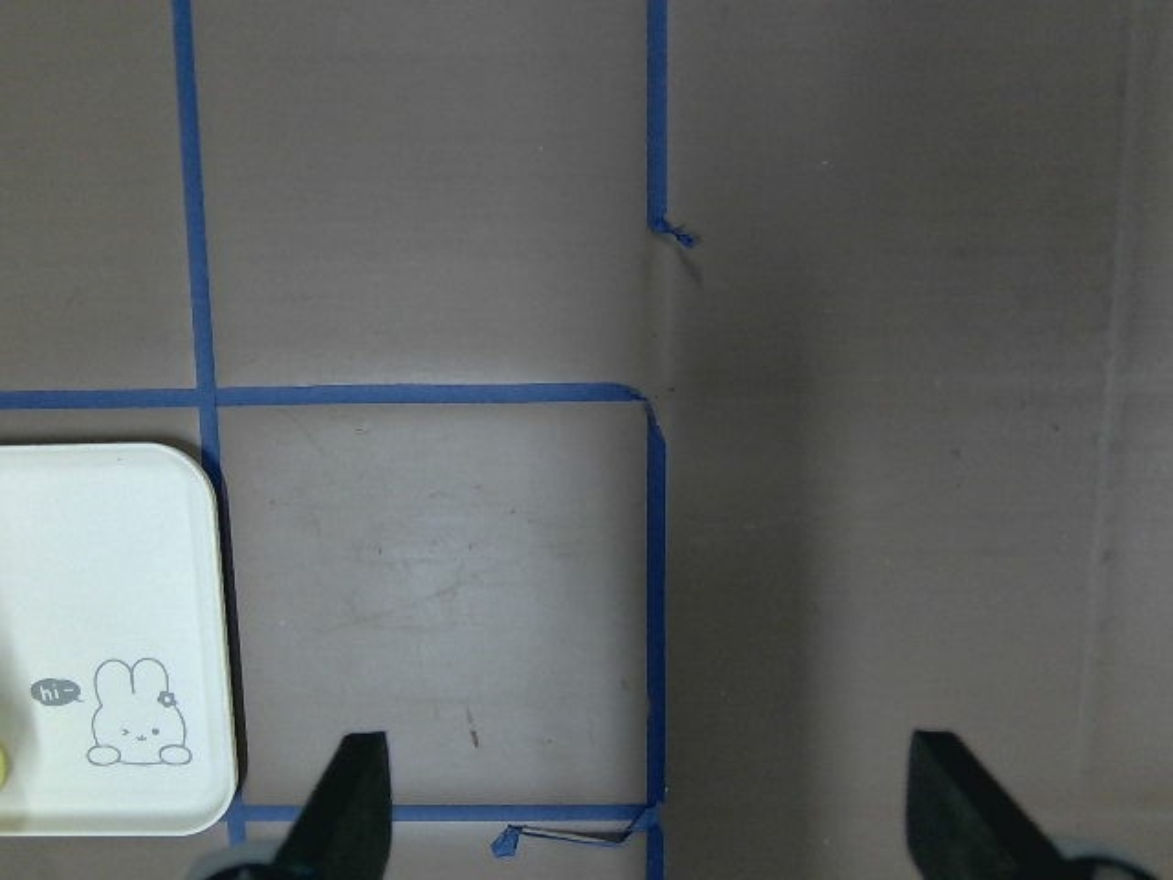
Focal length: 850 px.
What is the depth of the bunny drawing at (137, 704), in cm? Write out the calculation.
Real span: about 6.0 cm
Edge pixels: (137, 662), (139, 762)
Span in the image = sqrt((139 - 137)^2 + (762 - 662)^2) = 100 px
Distance from the camera = focal length * real span / span in the image = 850 * 6.0 / 100 = 51.0 cm
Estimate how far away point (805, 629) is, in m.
0.47
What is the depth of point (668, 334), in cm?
44.8
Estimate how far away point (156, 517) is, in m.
0.46
